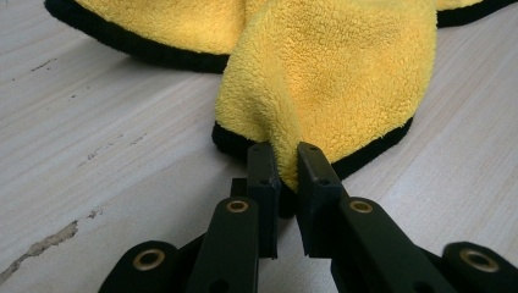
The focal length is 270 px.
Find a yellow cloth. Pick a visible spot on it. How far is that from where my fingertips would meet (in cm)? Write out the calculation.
Where the fingertips would meet: pixel (281, 164), depth ≈ 11.4 cm
Yellow cloth: pixel (328, 71), depth ≈ 10.4 cm
Forward = object depth - fingertip depth = 10.4 - 11.4 = -1.0 cm
Right of the fingertips ≈ 1.7 cm
Down from the fingertips ≈ -3.7 cm
Total distance = √(forward² + right² + down²) = √((-1.0)² + 1.7² + (-3.7)²) = 4.2 cm
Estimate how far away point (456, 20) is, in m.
0.169
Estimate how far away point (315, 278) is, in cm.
10.1
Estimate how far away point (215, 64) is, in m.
0.127
